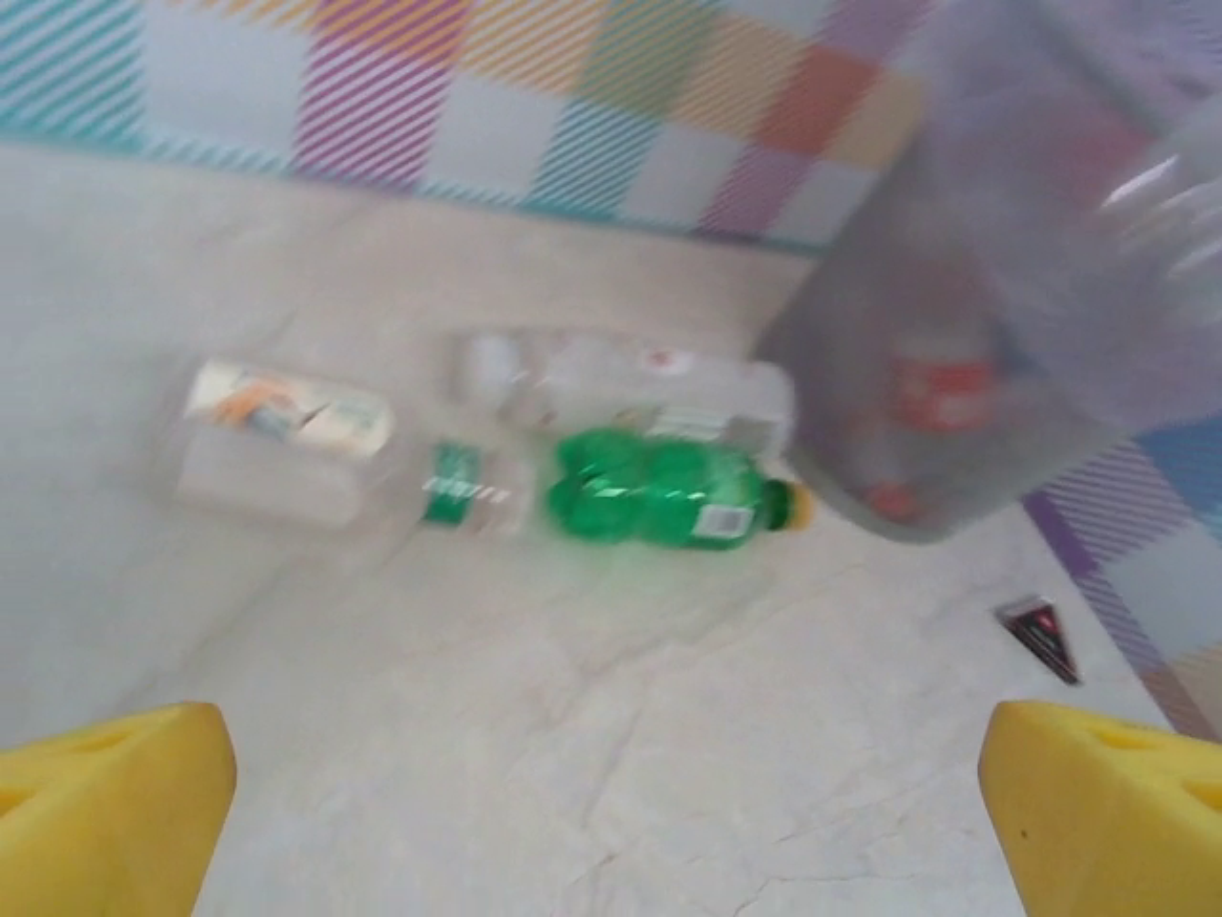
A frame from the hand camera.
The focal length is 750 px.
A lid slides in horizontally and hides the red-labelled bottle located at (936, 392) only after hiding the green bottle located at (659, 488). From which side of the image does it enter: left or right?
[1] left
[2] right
1

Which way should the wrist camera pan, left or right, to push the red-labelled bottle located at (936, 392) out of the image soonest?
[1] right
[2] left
2

